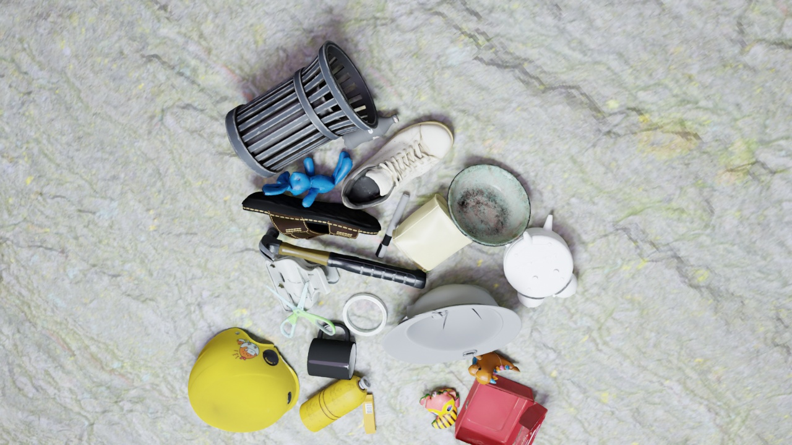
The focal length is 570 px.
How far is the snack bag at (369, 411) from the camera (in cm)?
124.4
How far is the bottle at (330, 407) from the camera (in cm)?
121.5
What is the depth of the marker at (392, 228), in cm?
111.1
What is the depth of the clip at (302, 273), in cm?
115.6
